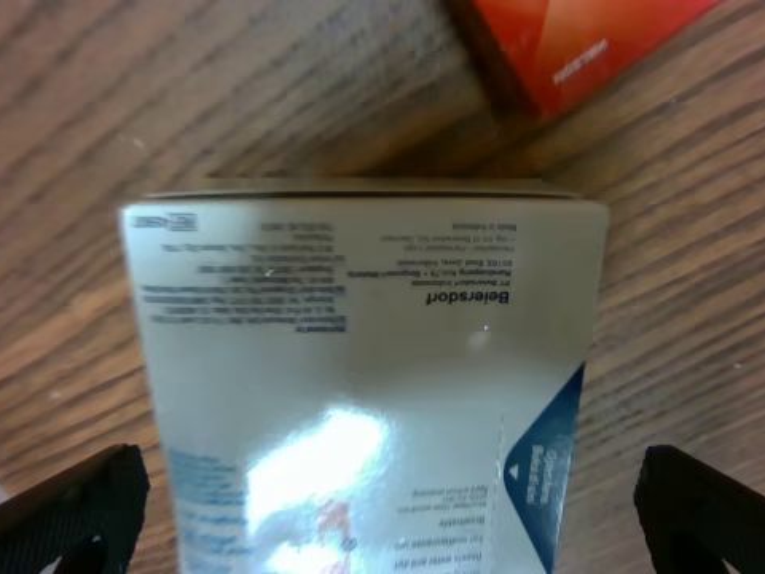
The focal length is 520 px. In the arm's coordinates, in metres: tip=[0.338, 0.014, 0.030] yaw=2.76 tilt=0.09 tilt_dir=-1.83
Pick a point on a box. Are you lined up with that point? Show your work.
Box: pixel (356, 397)
Where the gripper would land: (383, 462)
Error right in the image: about -0.006 m
Error up in the image: about 0.014 m
Image right, in the arm's axes = (cos(yaw), sin(yaw)) = (cos(2.76), sin(2.76)) = (-0.928, 0.372)
Image up, in the arm's axes = (-sin(yaw), cos(yaw)) = (-0.372, -0.928)
Move = error right * image right + error up * image up = -0.006 * (-0.928, 0.372) + 0.014 * (-0.372, -0.928) = (0.000, -0.015) m
New position = tip + move = (0.338, 0.014) + (0.000, -0.015) = (0.338, -0.001) m
Distance to move = sqrt(0.000^2 + (-0.015)^2) = 0.015 m
Lined up (within 0.02 m)? 0.015 < 0.02, so yes
